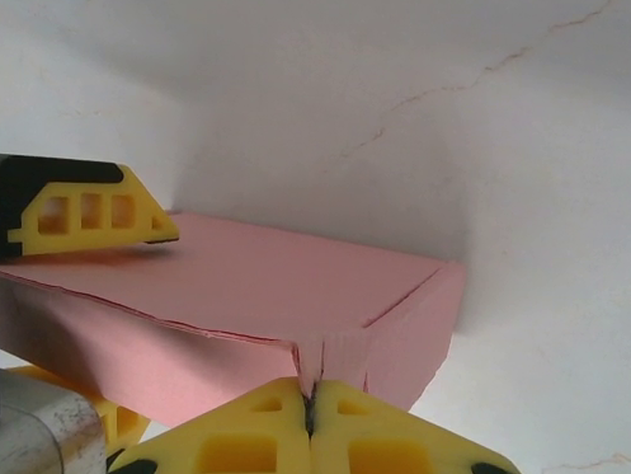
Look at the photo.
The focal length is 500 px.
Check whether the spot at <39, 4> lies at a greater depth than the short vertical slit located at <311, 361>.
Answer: Yes
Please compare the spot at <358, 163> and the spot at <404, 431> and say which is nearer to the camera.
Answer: The spot at <404, 431>
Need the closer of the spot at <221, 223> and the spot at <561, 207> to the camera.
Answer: The spot at <561, 207>
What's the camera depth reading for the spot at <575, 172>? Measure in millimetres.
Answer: 198 mm
